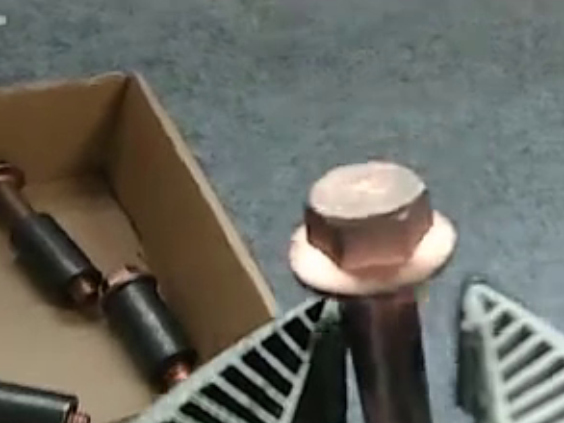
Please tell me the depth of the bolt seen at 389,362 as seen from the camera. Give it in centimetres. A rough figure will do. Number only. 11
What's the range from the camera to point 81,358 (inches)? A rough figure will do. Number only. 12
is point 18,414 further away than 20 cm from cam Yes.
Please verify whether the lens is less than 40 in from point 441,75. Yes.
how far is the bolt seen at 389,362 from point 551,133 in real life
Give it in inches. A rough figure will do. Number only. 15
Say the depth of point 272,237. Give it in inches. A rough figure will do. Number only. 15
